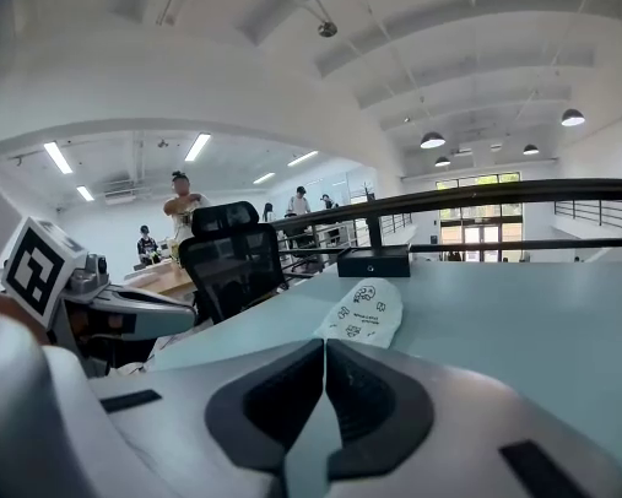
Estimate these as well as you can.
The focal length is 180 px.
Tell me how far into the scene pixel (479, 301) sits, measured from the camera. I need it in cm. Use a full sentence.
Pixel (479, 301) sits 30.8 cm from the camera.
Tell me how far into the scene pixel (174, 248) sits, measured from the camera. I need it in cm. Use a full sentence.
Pixel (174, 248) sits 117.1 cm from the camera.
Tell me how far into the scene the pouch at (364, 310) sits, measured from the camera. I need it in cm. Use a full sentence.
The pouch at (364, 310) sits 36.1 cm from the camera.
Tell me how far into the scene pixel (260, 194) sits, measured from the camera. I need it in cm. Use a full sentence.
Pixel (260, 194) sits 576.1 cm from the camera.
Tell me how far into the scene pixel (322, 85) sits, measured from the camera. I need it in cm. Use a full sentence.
Pixel (322, 85) sits 289.6 cm from the camera.
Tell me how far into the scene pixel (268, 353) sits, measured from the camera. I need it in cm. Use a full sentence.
Pixel (268, 353) sits 8.4 cm from the camera.
